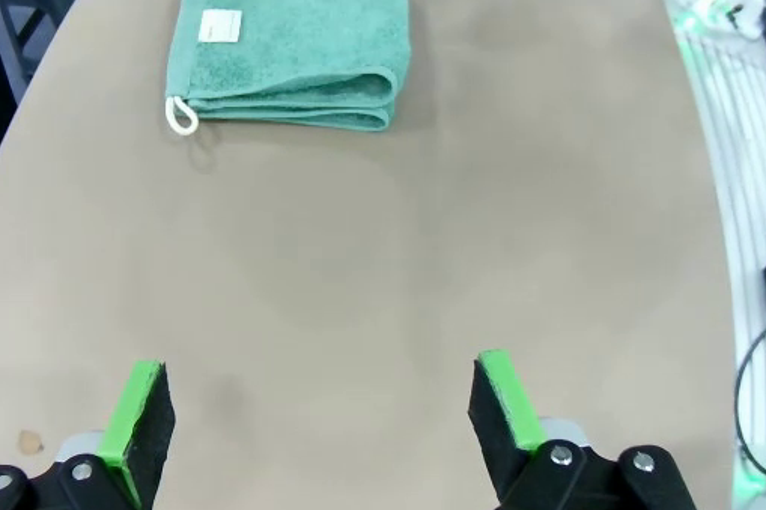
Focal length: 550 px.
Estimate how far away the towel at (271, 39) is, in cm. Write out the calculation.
Actual size ≈ 18.2 cm
Edge pixels: (173, 39), (408, 39)
Size in the image = 408 - 173 = 235 px
Distance from the camera = focal length * actual size / size in the image = 550 * 18.2 / 235 = 42.6 cm
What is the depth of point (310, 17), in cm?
41.5
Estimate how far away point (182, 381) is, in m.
0.320
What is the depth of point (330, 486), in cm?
29.8
